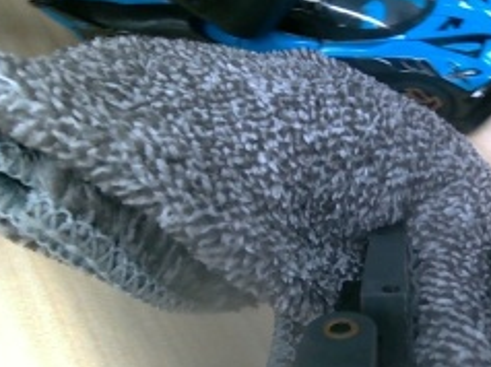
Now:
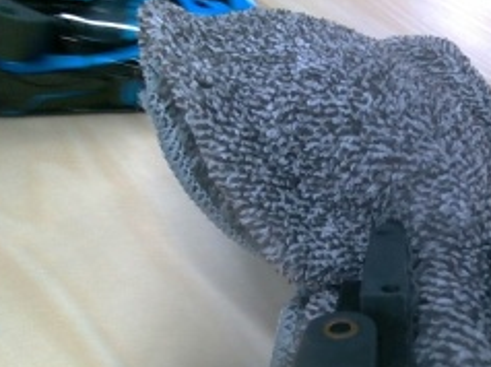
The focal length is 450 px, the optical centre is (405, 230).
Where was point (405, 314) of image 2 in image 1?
on the gripper
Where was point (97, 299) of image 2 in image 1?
out of view
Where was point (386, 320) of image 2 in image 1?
on the gripper
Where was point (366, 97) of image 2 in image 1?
moved
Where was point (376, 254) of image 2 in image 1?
on the gripper
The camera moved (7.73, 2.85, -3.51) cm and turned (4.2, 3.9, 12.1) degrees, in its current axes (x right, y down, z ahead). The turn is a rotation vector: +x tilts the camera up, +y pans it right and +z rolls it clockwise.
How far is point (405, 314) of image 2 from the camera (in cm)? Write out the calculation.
Match in image 1: it moves with the camera, so can't triangulate
Estimated depth ≈ 6.9 cm
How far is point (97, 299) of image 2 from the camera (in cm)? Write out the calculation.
Match in image 1: out of view, so can't triangulate
Estimated depth ≈ 14.9 cm
